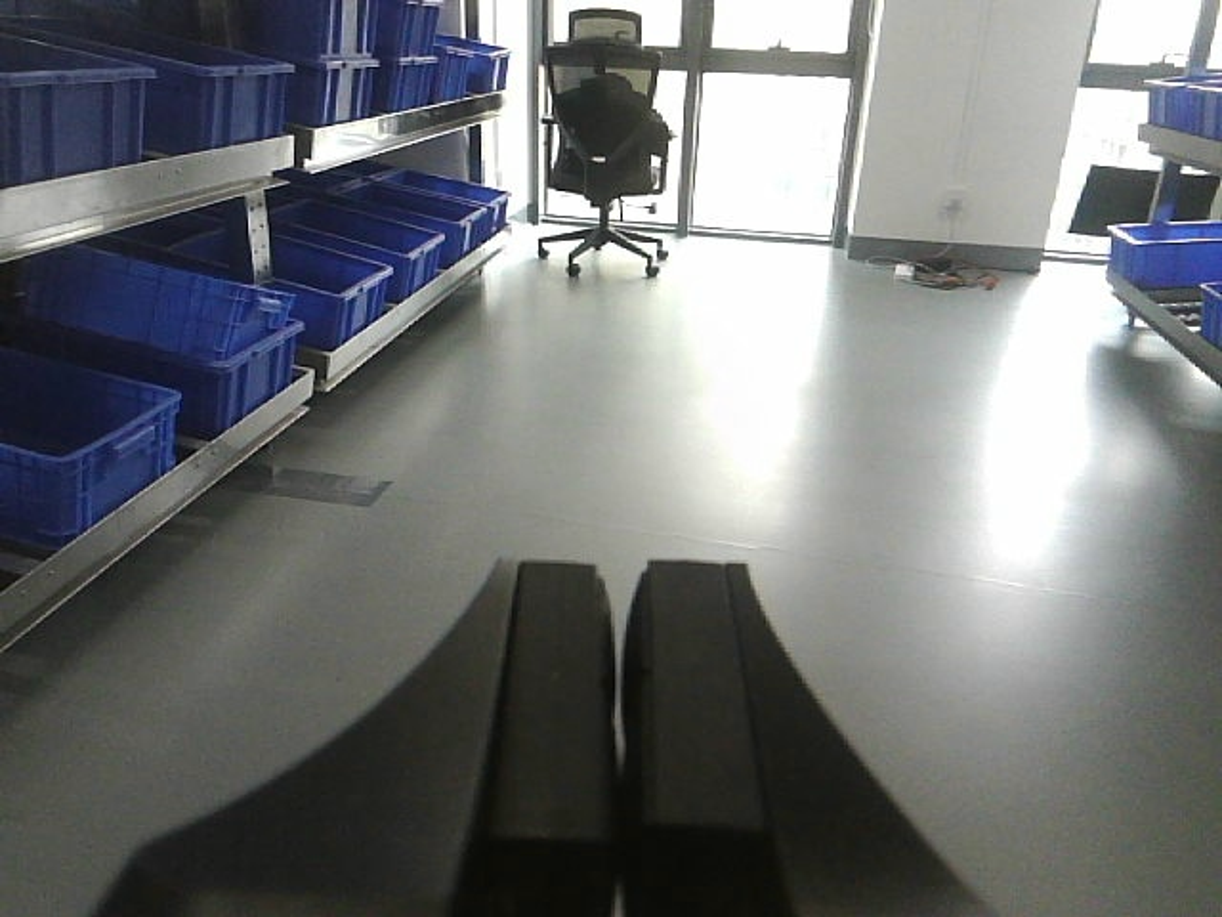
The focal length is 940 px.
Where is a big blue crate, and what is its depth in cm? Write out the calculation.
Position in the image: (69, 104)
Opposite edges: (77, 52), (77, 172)
Size in pixels = 172 − 52 = 120 px
Physical size ≈ 18.9 cm
Depth = focal length × physical size ÷ size in pixels = 940 × 18.9 ÷ 120 = 148.1 cm
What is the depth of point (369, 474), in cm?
226.4
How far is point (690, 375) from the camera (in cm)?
301.4
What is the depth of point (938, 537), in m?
2.072
